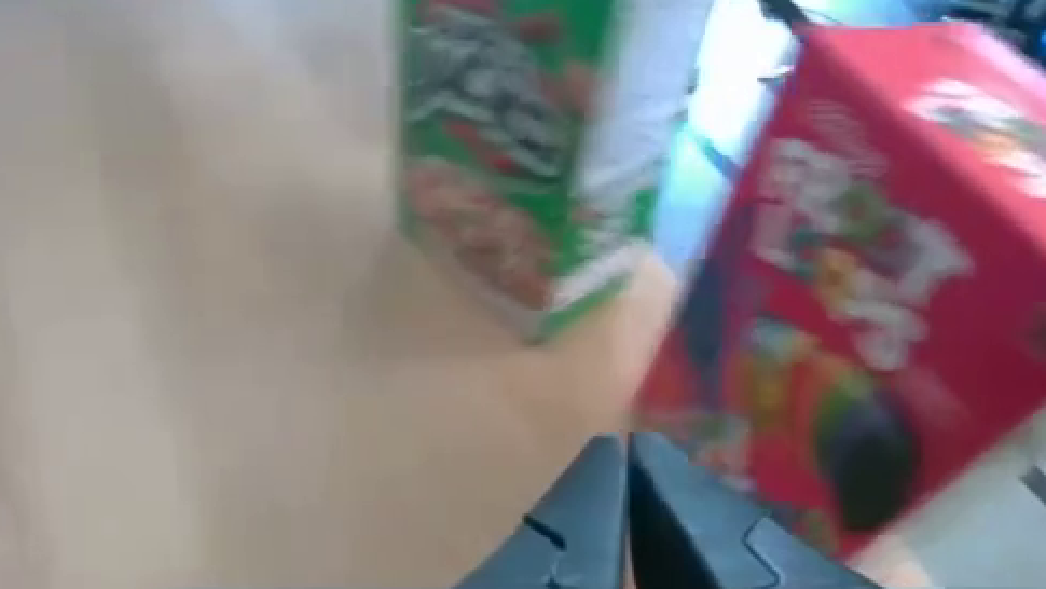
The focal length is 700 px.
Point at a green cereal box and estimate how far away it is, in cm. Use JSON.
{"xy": [553, 33], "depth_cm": 16.0}
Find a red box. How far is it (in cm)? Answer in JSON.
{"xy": [965, 251], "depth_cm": 9.6}
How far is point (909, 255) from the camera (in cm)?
10.5
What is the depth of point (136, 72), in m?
0.26
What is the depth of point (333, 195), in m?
0.24
